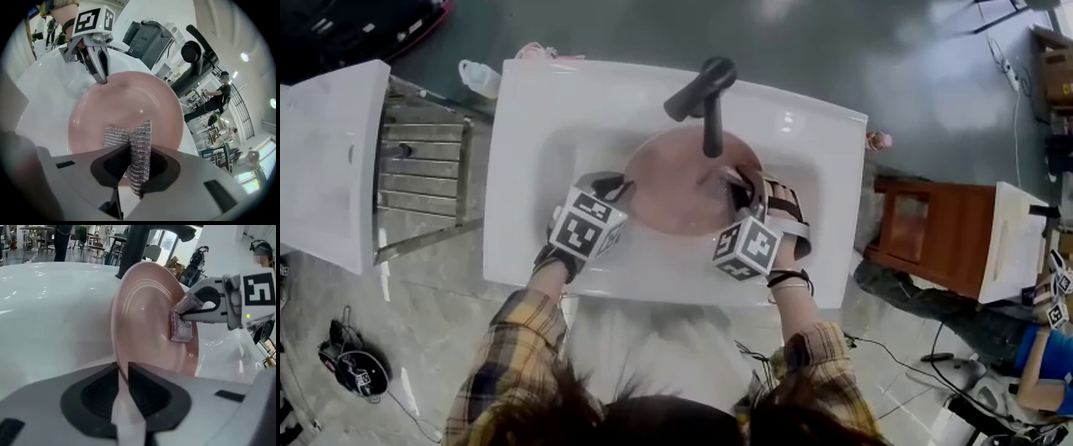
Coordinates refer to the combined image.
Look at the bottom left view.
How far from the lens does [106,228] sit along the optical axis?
1.920 metres

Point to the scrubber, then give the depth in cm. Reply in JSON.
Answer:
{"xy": [182, 328], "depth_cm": 21.7}

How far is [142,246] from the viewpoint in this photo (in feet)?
0.450

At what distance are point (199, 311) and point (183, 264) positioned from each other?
4.267m

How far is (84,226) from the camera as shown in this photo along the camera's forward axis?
2.497 ft

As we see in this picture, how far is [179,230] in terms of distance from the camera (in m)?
0.094

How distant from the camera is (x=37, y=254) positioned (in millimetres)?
1329

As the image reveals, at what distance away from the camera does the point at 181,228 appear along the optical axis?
8.9 cm

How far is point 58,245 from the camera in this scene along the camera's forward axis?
72.9 cm

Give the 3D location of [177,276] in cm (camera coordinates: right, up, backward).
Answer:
(133.8, 186.5, -283.0)

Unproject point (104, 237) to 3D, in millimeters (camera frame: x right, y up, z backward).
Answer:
(-983, 3086, -2122)

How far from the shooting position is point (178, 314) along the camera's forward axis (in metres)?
0.213

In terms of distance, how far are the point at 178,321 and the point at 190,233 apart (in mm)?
163

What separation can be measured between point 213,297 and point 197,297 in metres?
0.046
